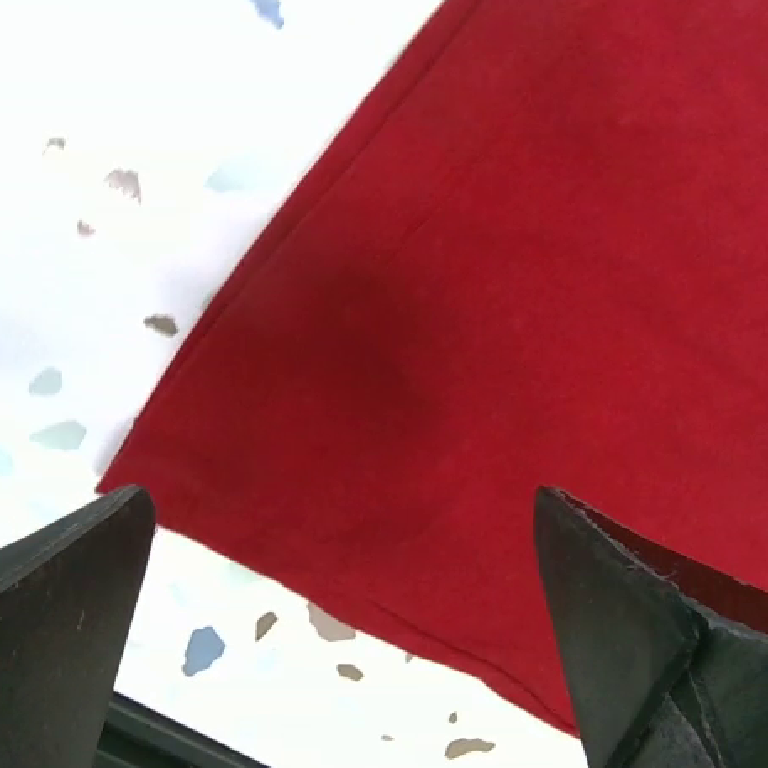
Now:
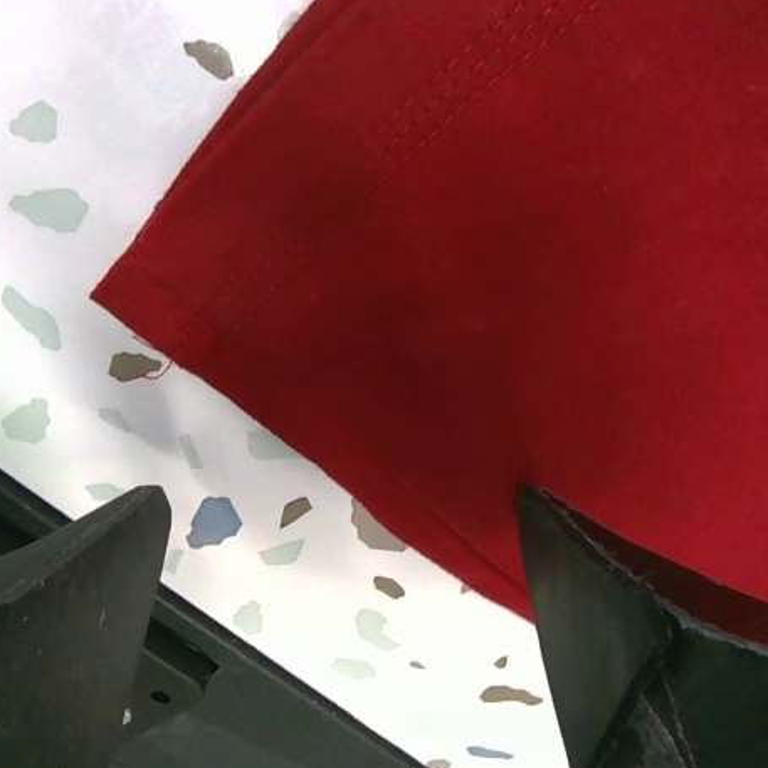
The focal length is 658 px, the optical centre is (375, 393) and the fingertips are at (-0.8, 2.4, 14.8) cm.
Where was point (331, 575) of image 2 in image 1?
[299, 672]
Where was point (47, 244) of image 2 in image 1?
[57, 459]
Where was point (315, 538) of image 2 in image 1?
[283, 644]
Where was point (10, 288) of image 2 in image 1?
[30, 495]
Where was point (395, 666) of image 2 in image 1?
[367, 742]
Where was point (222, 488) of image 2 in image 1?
[206, 619]
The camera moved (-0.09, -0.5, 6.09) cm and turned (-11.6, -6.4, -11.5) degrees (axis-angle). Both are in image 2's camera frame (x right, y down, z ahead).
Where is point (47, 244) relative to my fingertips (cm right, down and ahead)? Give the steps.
Same point in image 1: (57, 459)
Lens distortion: small
Without the rotation = (57, 459) rotated by (11.6, 6.4, 11.5) degrees = (147, 271)
Parallax in x = 147 - 47 = 100 px
Pixels from centre = 147 - 375 = -228 px
Depth = (focal length * move right - pixels from centre * move ahead) / parallax = (658 * (-0.09) - (-228) * 6.09) / 100 = (-59.22 - (-1388.52)) / 100 = 1329.3 / 100 = 13.3 cm
Right of the camera = (x - centre x) * depth / focal length = (47 - 375) * 13.3 / 658 = -6.6 cm
Down from the camera = (y - centre y) * depth / focal length = (244 - 393) * 13.3 / 658 = -3.0 cm
Offset = (right, down, depth) - fingertips = (-6.6, -3.0, 13.3) - (-0.8, 2.4, 14.8) = (-5.8, -5.4, -1.5) cm
Between the fingers? no
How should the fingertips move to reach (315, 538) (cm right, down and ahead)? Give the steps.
Same point in image 1: (283, 644)
Lens distortion: small
Without the rotation = (283, 644) rotated by (11.6, 6.4, 11.5) degrees = (327, 485)
Parallax in y = 485 - 538 = -53 px
Pixels from centre = 485 - 393 = 92 px
Depth = (focal length * move down - pixels from centre * move ahead) / parallax = (658 * (-0.5) - 92 * 6.09) / (-53) = (-329 - 560.28) / (-53) = -889.28 / (-53) = 16.8 cm
Right of the camera = (x - centre x) * depth / focal length = (315 - 375) * 16.8 / 658 = -1.5 cm
Down from the camera = (y - centre y) * depth / focal length = (538 - 393) * 16.8 / 658 = 3.7 cm
Offset = (right, down, depth) - fingertips = (-1.5, 3.7, 16.8) - (-0.8, 2.4, 14.8) = (-0.7, 1.3, 2.0) cm
Between the fingers? no
